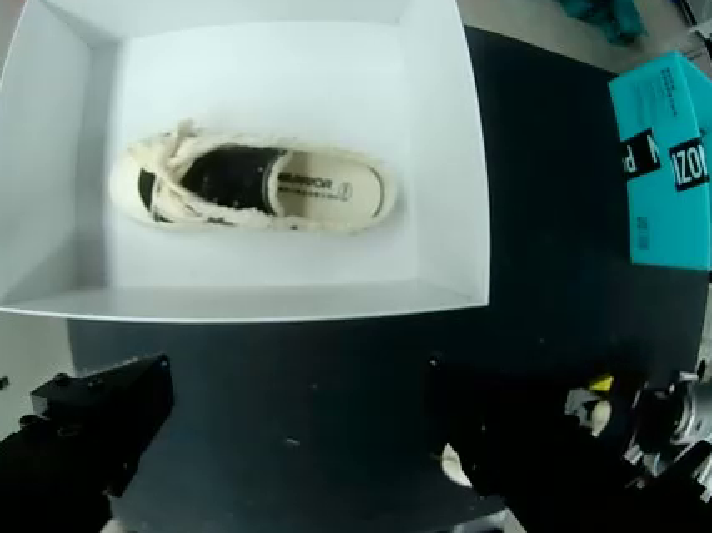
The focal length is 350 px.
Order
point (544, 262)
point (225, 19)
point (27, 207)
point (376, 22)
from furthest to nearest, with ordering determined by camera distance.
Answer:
1. point (544, 262)
2. point (376, 22)
3. point (225, 19)
4. point (27, 207)

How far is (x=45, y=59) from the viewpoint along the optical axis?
7.60 inches

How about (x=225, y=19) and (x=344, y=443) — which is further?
(x=344, y=443)

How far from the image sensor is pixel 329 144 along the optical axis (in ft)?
1.096

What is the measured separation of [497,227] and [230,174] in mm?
287

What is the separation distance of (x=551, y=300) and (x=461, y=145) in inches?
10.50

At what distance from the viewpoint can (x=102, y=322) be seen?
0.999 feet

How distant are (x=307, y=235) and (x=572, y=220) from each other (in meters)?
0.342

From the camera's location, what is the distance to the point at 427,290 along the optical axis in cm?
29.4

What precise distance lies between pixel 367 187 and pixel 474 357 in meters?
0.229

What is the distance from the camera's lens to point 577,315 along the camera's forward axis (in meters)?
0.413

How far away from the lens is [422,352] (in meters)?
0.372

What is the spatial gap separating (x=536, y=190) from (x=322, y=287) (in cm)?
28.0

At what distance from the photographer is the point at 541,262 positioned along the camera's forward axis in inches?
15.47

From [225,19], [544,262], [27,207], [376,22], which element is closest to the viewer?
[27,207]

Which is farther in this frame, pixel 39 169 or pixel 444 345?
pixel 444 345

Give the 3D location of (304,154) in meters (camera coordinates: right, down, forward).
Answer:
(-0.046, -0.103, 0.309)

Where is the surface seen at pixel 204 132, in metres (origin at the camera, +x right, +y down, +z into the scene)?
(-0.148, -0.134, 0.309)

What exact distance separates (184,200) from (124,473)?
22.1 centimetres

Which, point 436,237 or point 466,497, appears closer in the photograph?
point 436,237

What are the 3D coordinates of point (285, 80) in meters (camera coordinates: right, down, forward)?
(-0.066, -0.189, 0.319)

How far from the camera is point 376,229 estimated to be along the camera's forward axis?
1.151 feet

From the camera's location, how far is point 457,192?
0.261m
